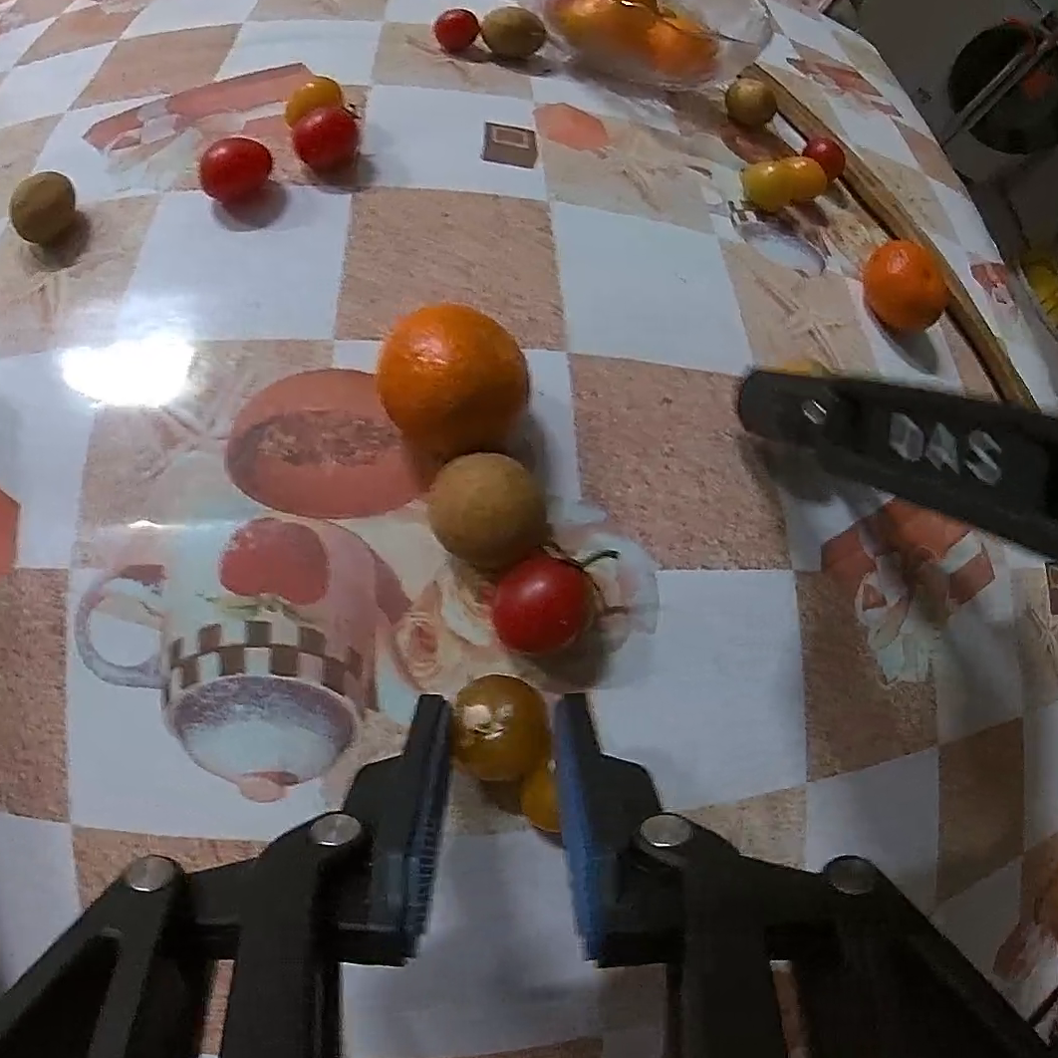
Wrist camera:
From this photo, how wide is the brown longan?
A: 1.1 cm
B: 5.3 cm
C: 2.5 cm
D: 0.5 cm
-> C
what depth is the brownish-green tomato at (x=497, y=723) at
A: 12.3 cm
B: 20.3 cm
C: 33.5 cm
-> A
Does the red tomato at (x=542, y=604) fit in 3.7 cm of space side to side?
A: Yes
B: No
-> A
How far does the camera sit from the orange?
A: 7.3 cm
B: 12.6 cm
-> B
Distance between the brown longan at (x=488, y=508) and the orange at (x=451, y=380) please
A: 1.7 cm
B: 2.8 cm
-> B
What's the distance to the brown longan from the camera position?
A: 8.7 cm
B: 12.9 cm
C: 3.9 cm
D: 5.8 cm
-> B
